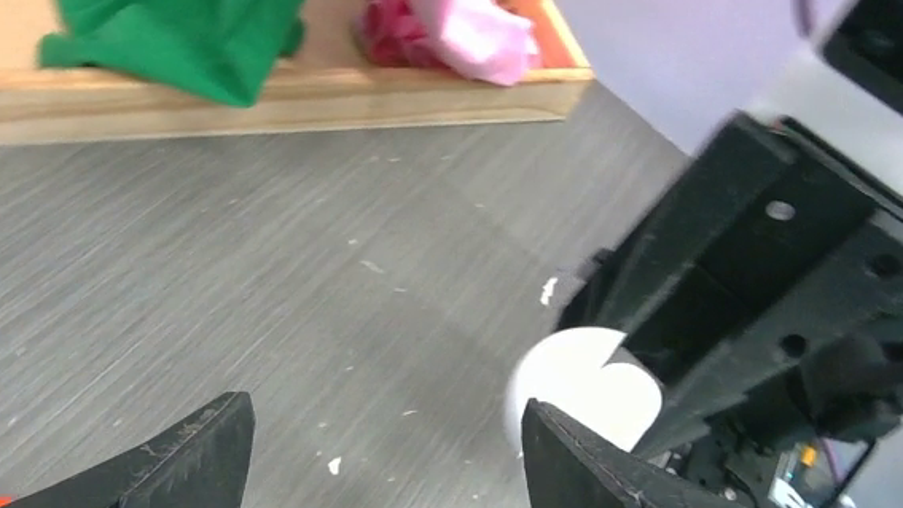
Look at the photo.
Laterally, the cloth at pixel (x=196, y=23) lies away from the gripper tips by 13.7 cm left.
